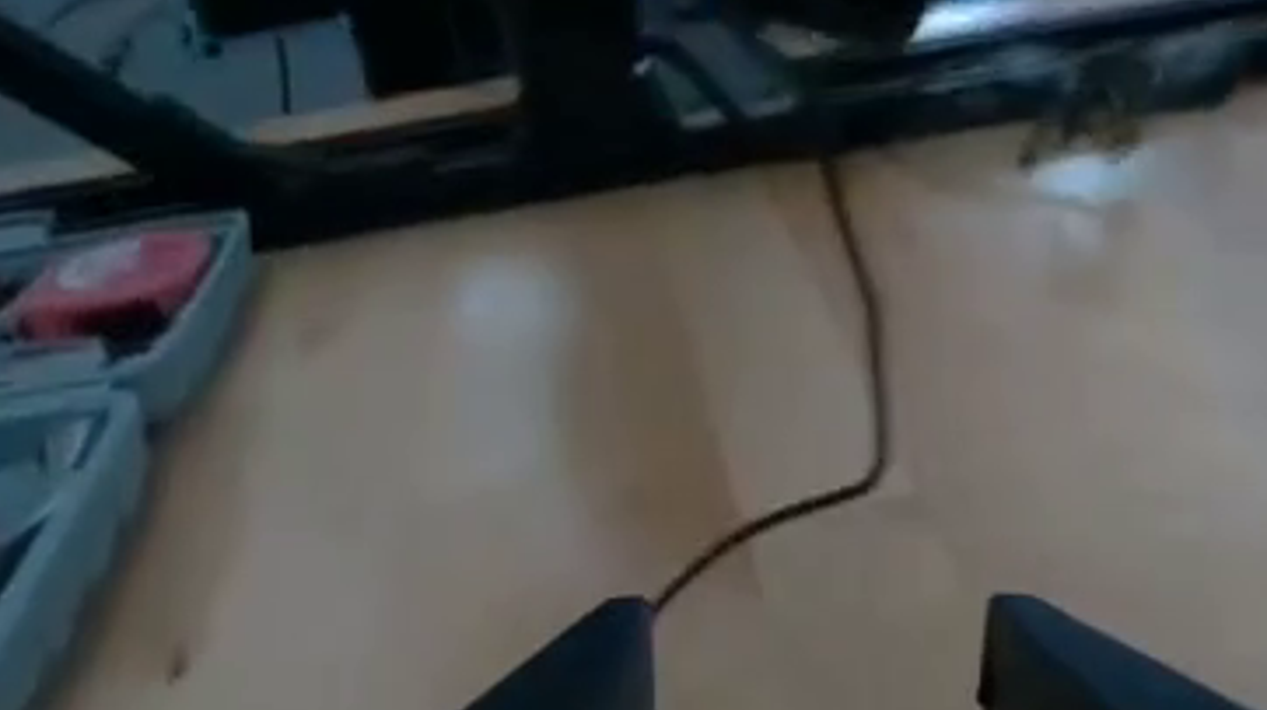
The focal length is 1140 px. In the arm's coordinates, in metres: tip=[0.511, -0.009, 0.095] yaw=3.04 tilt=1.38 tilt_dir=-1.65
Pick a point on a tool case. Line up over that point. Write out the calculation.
Tool case: pixel (26, 309)
Where the gripper would land: below the picture
Error right in the picture ≈ -0.244 m
Error up in the picture ≈ 0.255 m
Picture right, in the arm's axes = (cos(yaw), sin(yaw)) = (cos(3.04), sin(3.04)) = (-0.995, 0.101)
Picture up, in the arm's axes = (-sin(yaw), cos(yaw)) = (-0.101, -0.995)
Move = error right · picture right + error up · picture up = -0.244 · (-0.995, 0.101) + 0.255 · (-0.101, -0.995) = (0.217, -0.278) m
Goal = tip + move = (0.511, -0.009) + (0.217, -0.278) = (0.728, -0.287) m
Length of the move = √(0.217² + (-0.278)²) = 0.353 m
Lined up before the move (within 0.02 m)? 0.353 ≥ 0.02, so no
